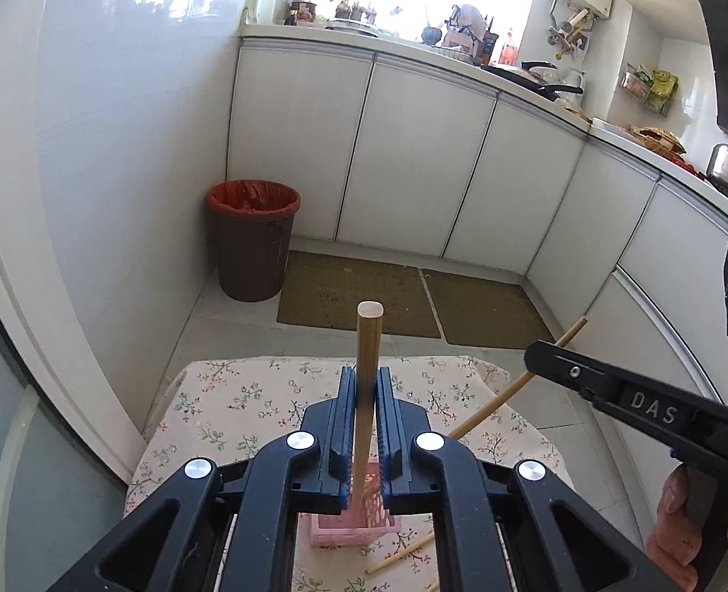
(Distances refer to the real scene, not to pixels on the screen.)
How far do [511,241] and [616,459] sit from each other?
0.889m

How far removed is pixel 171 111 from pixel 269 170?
1.587ft

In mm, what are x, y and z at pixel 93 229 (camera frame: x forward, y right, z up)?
(348, -391, 97)

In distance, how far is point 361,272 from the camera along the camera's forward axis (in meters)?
1.173

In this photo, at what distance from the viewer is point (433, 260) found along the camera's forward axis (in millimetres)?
1250

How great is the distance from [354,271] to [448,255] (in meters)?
0.365

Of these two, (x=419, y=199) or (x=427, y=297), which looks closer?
(x=419, y=199)

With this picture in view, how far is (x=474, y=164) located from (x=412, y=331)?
0.586 meters

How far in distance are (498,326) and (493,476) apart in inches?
44.10

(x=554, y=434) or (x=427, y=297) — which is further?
(x=427, y=297)

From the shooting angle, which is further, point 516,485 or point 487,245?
point 487,245

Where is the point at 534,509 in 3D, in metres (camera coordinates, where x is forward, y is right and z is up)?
(0.055, 0.038, -0.048)

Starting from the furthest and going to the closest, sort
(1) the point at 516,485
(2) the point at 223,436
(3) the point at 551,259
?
1. (3) the point at 551,259
2. (2) the point at 223,436
3. (1) the point at 516,485

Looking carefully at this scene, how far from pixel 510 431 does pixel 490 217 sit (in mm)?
865

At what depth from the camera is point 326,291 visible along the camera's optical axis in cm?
104.8

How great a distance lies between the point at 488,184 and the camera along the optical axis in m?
1.029

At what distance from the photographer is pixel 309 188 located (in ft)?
3.331

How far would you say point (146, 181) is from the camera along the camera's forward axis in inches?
18.86

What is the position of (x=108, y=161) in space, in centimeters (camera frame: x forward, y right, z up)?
(34.3, -37.7, 19.9)

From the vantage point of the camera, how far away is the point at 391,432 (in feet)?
0.295

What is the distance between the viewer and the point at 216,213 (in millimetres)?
764

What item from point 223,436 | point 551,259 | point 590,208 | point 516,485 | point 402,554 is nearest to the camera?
point 516,485

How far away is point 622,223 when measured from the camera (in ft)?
2.517
